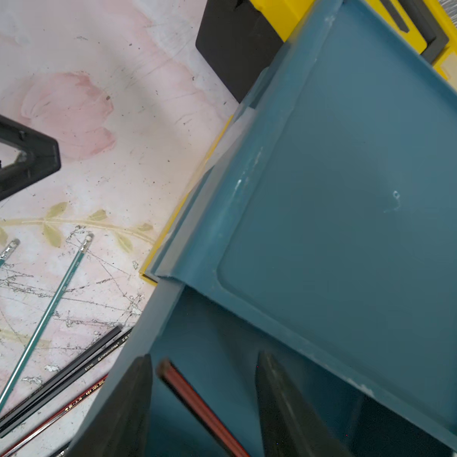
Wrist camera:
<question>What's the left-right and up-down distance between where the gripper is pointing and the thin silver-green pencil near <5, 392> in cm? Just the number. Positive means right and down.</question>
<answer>(-19.5, 16.5)</answer>
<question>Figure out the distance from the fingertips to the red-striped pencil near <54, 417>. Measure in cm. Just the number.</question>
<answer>26.5</answer>
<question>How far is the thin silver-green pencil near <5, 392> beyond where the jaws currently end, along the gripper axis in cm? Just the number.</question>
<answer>9.2</answer>
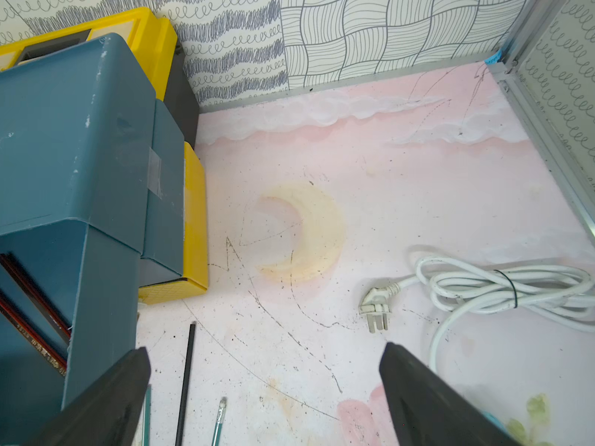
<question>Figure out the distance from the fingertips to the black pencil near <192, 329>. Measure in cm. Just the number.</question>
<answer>27.6</answer>
